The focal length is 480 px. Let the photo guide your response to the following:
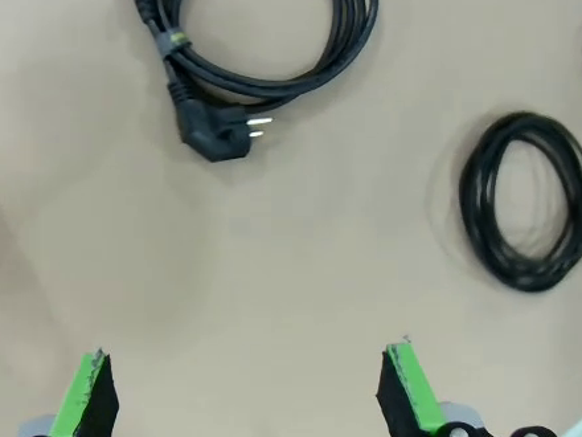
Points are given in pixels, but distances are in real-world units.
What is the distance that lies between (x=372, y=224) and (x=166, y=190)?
14.4 cm

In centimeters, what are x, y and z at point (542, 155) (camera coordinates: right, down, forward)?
(21.4, -5.3, 36.6)

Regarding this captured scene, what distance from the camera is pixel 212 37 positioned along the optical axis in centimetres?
31.1

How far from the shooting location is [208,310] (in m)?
0.32

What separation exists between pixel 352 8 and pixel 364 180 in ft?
0.41

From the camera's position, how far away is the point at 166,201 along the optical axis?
0.31 meters

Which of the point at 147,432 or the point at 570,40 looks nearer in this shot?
the point at 147,432

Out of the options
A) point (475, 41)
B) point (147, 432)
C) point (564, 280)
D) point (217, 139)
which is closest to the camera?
point (217, 139)

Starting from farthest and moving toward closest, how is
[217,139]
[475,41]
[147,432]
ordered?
[475,41]
[147,432]
[217,139]

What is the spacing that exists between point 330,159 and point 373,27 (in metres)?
0.11

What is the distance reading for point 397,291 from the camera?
0.34 metres

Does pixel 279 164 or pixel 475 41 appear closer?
pixel 279 164

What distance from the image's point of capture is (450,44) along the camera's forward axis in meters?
0.35

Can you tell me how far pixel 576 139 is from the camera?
0.37 m

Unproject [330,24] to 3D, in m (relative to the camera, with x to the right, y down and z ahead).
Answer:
(0.030, -0.140, 0.327)

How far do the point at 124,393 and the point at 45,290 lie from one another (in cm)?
9.1

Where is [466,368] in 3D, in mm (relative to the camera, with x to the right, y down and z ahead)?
(143, 120, 358)

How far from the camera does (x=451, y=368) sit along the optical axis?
1.166ft

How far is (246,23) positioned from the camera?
316 mm

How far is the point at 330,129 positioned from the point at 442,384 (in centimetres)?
21.6

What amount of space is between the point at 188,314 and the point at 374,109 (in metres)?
0.19

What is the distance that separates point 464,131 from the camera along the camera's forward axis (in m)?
0.35
